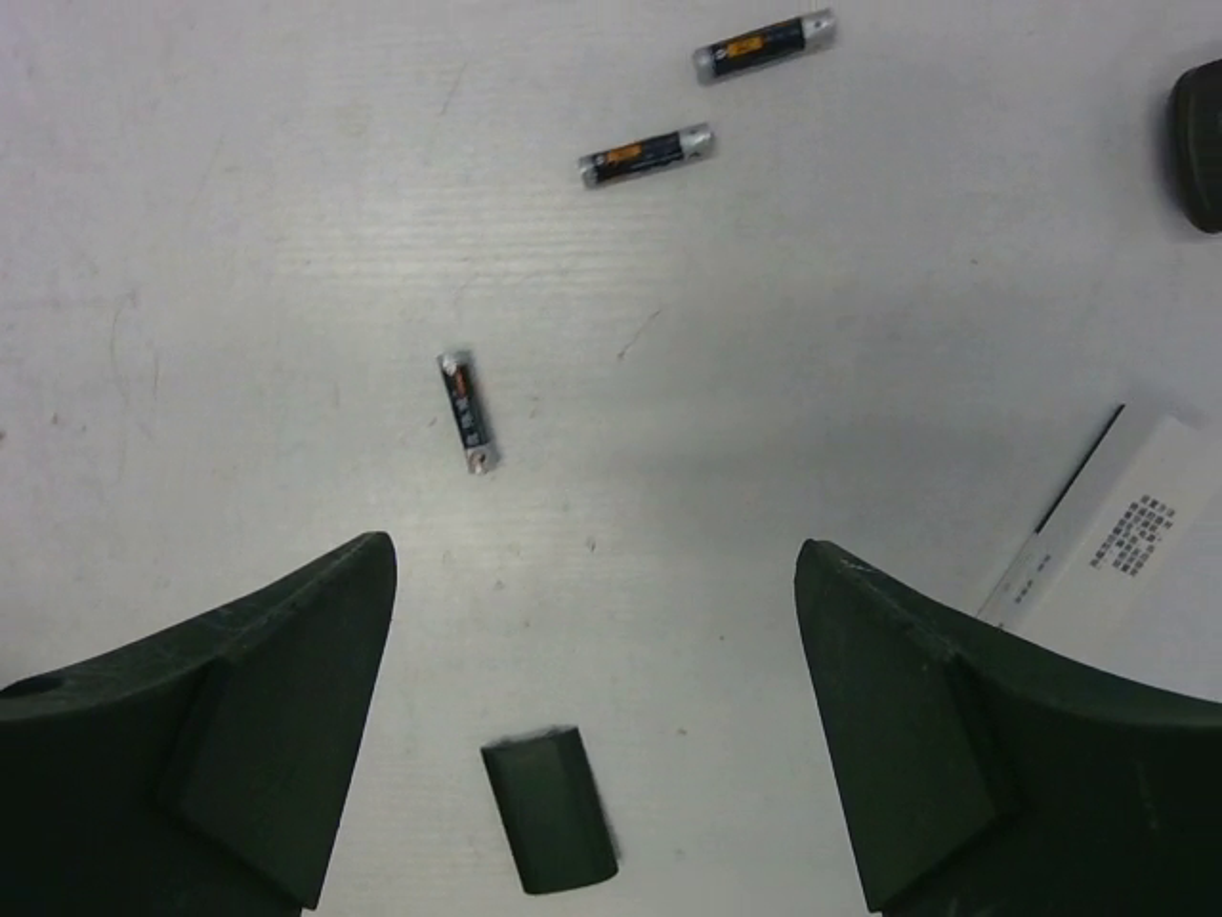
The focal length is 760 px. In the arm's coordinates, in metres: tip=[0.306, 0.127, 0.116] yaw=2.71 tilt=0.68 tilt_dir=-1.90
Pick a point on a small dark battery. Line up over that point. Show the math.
Small dark battery: pixel (455, 363)
Spot straight below the gripper: (624, 445)
Offset right in the picture ≈ -0.058 m
Offset up in the picture ≈ 0.027 m
Picture right, in the arm's axes = (cos(yaw), sin(yaw)) = (cos(2.71), sin(2.71)) = (-0.908, 0.418)
Picture up, in the arm's axes = (-sin(yaw), cos(yaw)) = (-0.418, -0.908)
Move = offset right × picture right + offset up × picture up = -0.058 × (-0.908, 0.418) + 0.027 × (-0.418, -0.908) = (0.041, -0.049) m
New position = tip + move = (0.306, 0.127) + (0.041, -0.049) = (0.347, 0.078) m
Distance to move = √(0.041² + (-0.049)²) = 0.064 m
Lined up before moving (within 0.02 m)? 0.064 ≥ 0.02, so no
